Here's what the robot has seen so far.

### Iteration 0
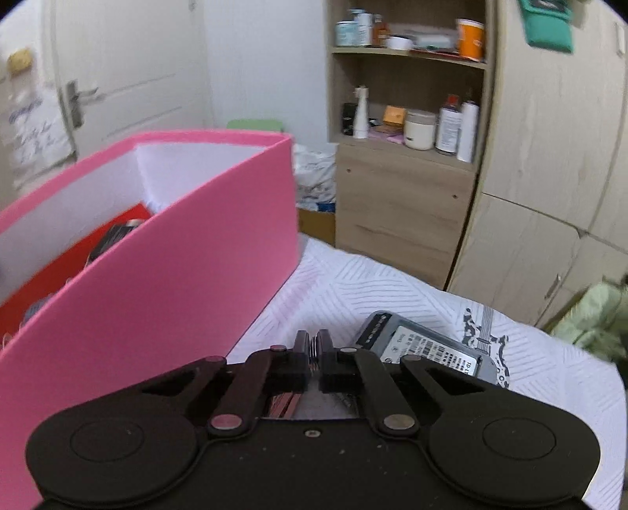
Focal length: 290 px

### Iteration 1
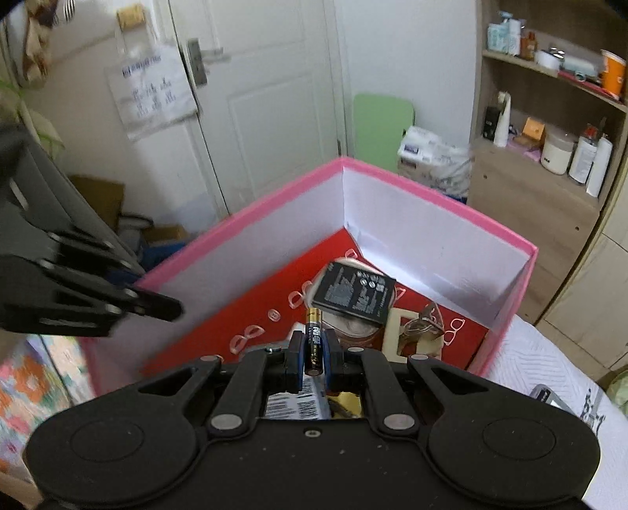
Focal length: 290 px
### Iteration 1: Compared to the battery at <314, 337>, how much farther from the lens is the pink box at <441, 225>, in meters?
0.119 m

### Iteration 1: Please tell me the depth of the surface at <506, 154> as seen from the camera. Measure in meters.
0.739 m

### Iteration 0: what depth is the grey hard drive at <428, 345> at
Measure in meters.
0.182 m

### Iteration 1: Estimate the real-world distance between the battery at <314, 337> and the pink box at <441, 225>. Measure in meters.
0.180 m

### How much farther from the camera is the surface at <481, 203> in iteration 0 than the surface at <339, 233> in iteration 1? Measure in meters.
0.427 m

